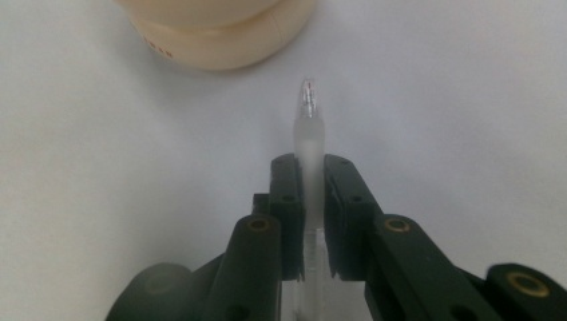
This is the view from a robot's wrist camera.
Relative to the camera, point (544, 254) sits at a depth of 12.7 centimeters.
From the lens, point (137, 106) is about 15.7 centimeters away.
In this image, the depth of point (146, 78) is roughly 16.0 centimeters.
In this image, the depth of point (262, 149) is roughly 14.6 centimeters.
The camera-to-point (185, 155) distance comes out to 14.8 centimeters.
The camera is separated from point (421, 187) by 13.7 centimeters.
